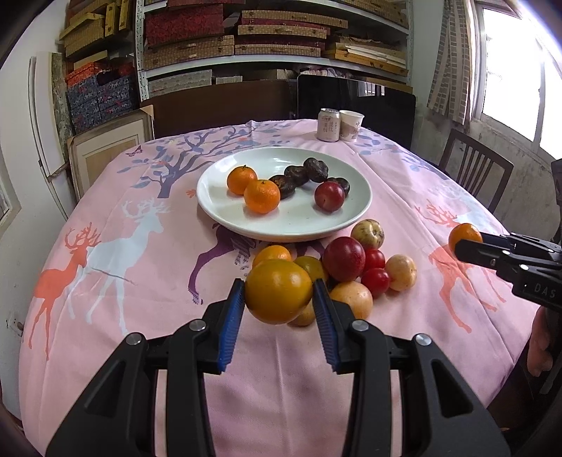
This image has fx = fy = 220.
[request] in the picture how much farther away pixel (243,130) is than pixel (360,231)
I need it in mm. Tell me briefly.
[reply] Roughly 377 mm farther from the camera.
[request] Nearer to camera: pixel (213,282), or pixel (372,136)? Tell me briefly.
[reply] Pixel (213,282), I think.
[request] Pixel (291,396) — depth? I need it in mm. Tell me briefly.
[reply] Roughly 127 mm.
